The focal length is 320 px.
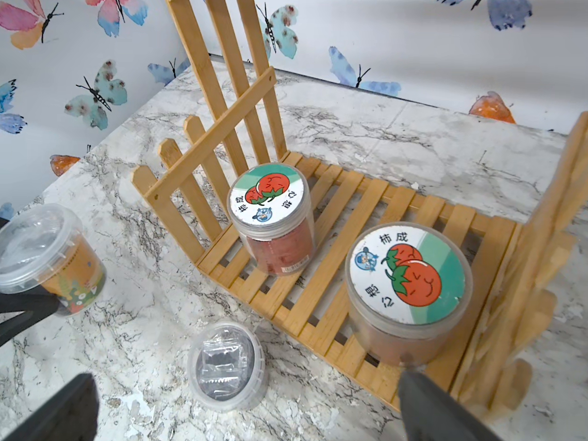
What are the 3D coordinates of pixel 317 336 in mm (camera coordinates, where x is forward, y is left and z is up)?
(318, -20, -105)

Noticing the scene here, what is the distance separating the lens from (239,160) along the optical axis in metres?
0.387

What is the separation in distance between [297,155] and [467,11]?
25.8cm

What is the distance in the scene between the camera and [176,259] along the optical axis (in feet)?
1.373

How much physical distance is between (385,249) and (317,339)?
0.112 m

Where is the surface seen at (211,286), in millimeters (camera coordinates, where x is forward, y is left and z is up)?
(388, 105, -77)

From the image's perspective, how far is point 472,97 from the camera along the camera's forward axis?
0.487 m

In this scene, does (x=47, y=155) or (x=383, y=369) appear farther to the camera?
(x=47, y=155)

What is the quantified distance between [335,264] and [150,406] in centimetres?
24.4

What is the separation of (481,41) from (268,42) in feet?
1.216

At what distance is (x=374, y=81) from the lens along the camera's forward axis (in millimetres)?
558

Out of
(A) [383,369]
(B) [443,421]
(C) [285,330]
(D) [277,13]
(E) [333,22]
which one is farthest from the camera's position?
(D) [277,13]

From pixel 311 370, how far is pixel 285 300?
0.071m

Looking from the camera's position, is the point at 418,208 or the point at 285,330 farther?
the point at 418,208

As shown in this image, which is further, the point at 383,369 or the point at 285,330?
the point at 285,330

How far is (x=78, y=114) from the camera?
616 millimetres

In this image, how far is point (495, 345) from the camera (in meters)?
0.187

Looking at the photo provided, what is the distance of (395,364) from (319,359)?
0.234ft

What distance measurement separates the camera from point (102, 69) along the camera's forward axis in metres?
0.623

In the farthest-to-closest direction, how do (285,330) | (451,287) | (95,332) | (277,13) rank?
(277,13) > (95,332) > (285,330) > (451,287)

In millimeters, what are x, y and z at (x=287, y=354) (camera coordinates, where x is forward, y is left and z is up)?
(333, 9, -129)

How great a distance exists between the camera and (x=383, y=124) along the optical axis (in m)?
0.502

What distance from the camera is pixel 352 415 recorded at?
0.299 m
